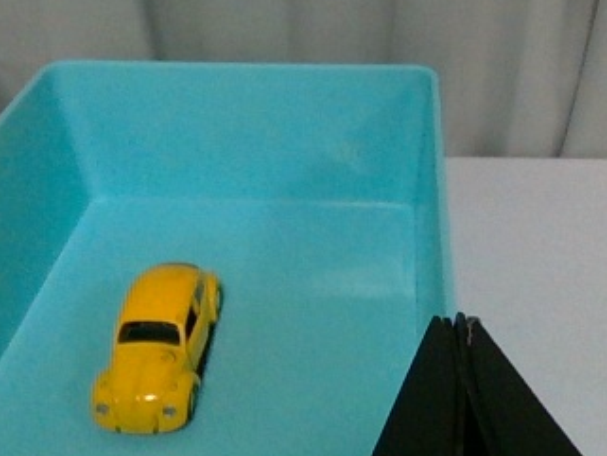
[INFO] range to the teal bin at x=241, y=72: 17.9 in
[INFO] range the yellow beetle toy at x=157, y=347 to the teal bin at x=241, y=72: 6.9 in
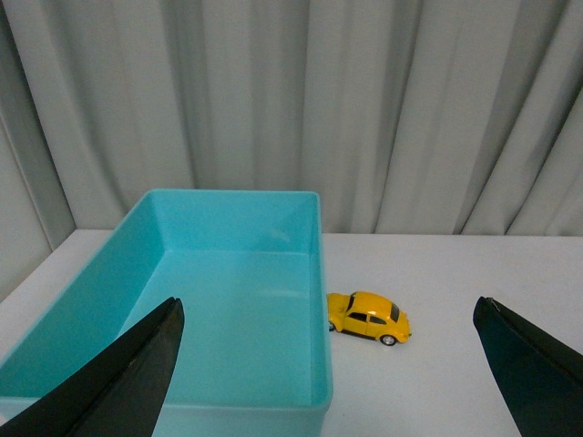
[INFO] range to the car at x=368, y=318: 15.7 in
[INFO] range pixel x=96, y=225 to the car at x=368, y=318: 18.6 in
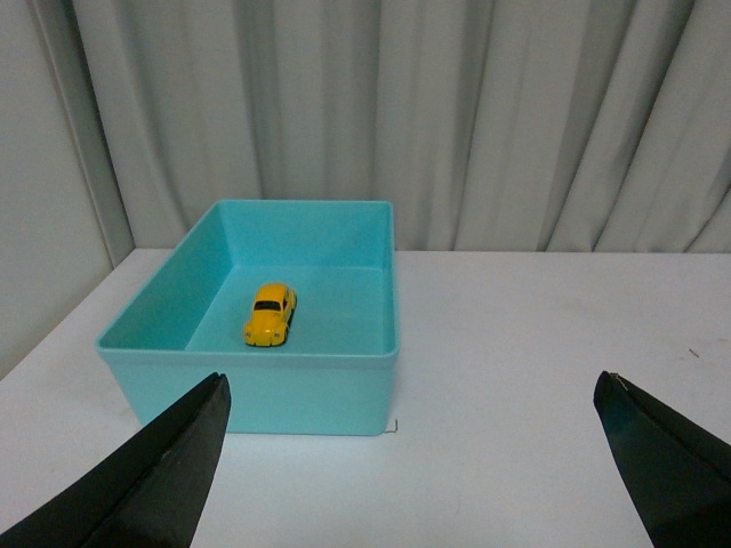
[INFO] range to pixel x=676, y=120: 22.3 in
[INFO] range pixel x=615, y=416 to pixel x=676, y=120: 24.6 in
